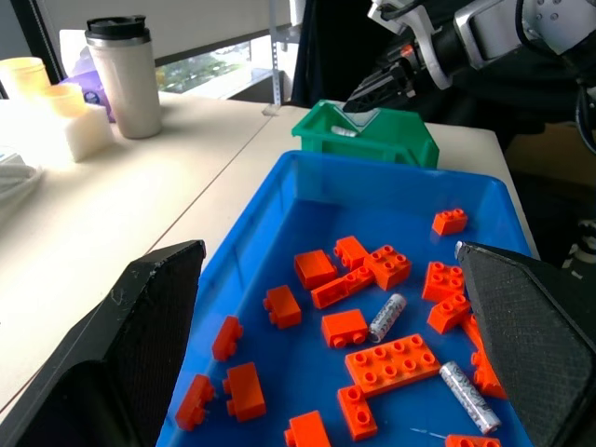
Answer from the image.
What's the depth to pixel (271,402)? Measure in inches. 9.2 in from the camera.
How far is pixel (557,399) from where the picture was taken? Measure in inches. Looks like 2.4 in.
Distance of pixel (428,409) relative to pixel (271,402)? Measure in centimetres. Looks like 10.1 cm.
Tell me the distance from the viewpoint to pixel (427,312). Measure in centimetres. Estimated at 29.5 cm.
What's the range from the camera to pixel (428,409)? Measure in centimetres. 23.3 cm from the camera.
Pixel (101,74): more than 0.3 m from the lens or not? yes
